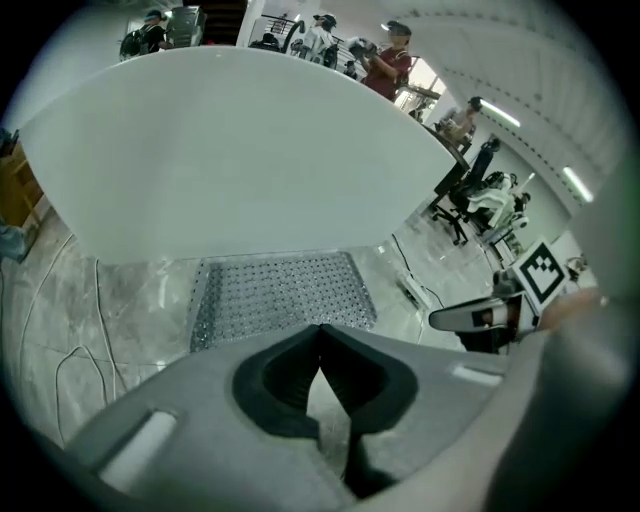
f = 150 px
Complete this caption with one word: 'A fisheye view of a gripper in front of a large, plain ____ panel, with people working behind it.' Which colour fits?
White

What distance separates the spot at pixel (354, 302) from the camera? Roughly is fine.
564mm

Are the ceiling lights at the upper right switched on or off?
The ceiling lights are switched on.

i need the depth for the point at (281, 295)
Roughly is fine.
488mm

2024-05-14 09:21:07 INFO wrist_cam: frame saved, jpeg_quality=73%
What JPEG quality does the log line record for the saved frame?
The log line records a JPEG quality of 73%.

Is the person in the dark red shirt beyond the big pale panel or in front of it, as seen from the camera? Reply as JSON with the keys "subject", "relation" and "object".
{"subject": "person in dark red shirt", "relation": "beyond", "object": "big pale panel"}

What's the length of the vector from the spot at pixel (229, 212) to the spot at pixel (186, 199)? Roughly is fine.
113mm

